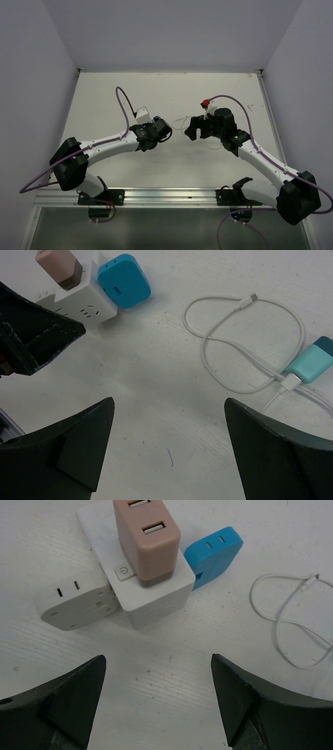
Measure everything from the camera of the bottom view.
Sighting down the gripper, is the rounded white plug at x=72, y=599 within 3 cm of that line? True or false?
false
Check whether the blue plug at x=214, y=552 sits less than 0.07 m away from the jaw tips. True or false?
false
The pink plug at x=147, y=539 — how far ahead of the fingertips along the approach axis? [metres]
0.022 m
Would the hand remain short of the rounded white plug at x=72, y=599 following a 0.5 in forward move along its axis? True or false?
true
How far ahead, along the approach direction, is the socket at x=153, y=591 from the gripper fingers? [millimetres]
33 mm
